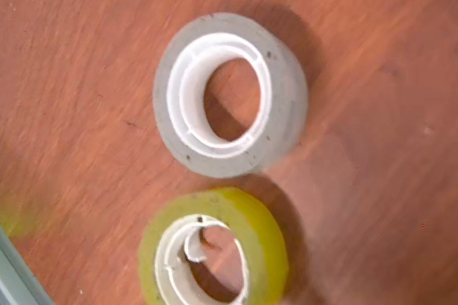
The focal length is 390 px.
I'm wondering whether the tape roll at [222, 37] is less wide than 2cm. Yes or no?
No
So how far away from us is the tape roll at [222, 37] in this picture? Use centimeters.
I'd estimate 11.8cm.
